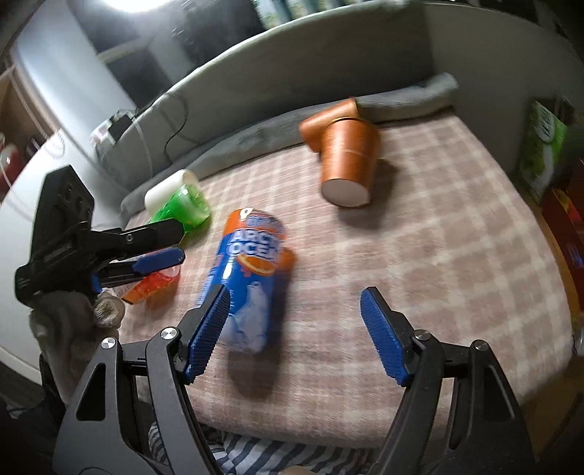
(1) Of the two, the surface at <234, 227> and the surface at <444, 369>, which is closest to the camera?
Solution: the surface at <444, 369>
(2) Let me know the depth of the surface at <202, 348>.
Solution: 0.073 meters
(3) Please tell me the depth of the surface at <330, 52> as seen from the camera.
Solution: 0.270 meters
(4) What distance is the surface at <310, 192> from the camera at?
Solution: 0.284 meters
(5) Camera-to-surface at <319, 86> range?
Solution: 0.323 meters
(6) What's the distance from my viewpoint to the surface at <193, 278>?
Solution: 0.280 meters
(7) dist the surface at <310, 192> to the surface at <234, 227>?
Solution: 0.120 meters
